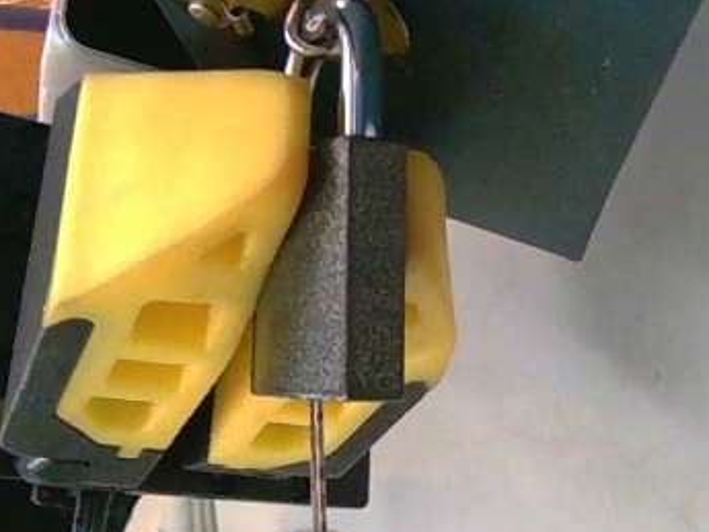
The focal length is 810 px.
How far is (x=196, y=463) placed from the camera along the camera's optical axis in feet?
0.441

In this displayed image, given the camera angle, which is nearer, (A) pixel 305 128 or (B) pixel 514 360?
(A) pixel 305 128

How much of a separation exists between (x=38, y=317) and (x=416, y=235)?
0.048m

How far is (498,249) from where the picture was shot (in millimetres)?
267

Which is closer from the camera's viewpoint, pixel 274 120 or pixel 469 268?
pixel 274 120

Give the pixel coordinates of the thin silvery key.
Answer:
[321,489]

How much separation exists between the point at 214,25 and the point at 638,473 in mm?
130

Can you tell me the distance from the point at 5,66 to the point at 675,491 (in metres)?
0.634

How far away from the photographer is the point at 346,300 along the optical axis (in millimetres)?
83

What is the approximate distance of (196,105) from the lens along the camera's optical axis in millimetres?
95

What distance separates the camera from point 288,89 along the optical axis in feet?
0.303

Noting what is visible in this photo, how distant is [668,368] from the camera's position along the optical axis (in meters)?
0.177

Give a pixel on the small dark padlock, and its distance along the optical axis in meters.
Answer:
[333,274], 0.085 meters

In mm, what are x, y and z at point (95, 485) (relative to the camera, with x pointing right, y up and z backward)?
(-44, -37, -133)

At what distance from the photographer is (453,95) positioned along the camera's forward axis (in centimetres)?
12.5

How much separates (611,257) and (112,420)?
13.9 cm

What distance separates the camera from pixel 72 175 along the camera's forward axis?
96mm

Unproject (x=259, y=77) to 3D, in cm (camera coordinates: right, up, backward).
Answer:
(-1.1, 2.2, -9.4)
